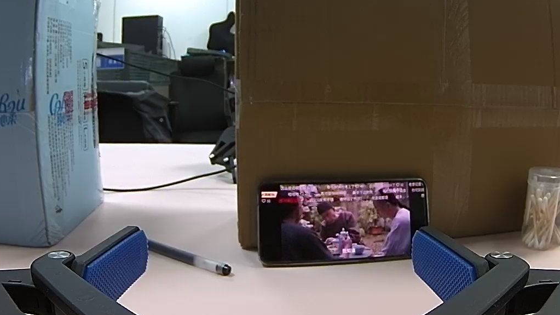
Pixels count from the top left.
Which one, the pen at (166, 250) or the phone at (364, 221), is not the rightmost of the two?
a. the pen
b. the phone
a
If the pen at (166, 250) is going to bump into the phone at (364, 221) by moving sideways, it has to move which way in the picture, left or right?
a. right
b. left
a
